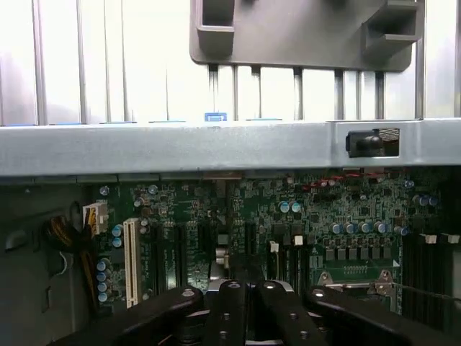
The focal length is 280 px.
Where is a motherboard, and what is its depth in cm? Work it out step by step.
Location: (332, 227)
Edges: (97, 246), (411, 229)
Size in pixels = √((411 − 97)² + (246 − 229)²) = 314 px
Real size ≈ 27.9 cm
Depth = focal length × real size ÷ size in pixels = 280 × 27.9 ÷ 314 = 24.9 cm
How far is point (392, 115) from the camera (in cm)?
27.0
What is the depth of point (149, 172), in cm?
9.8
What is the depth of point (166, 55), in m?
0.259
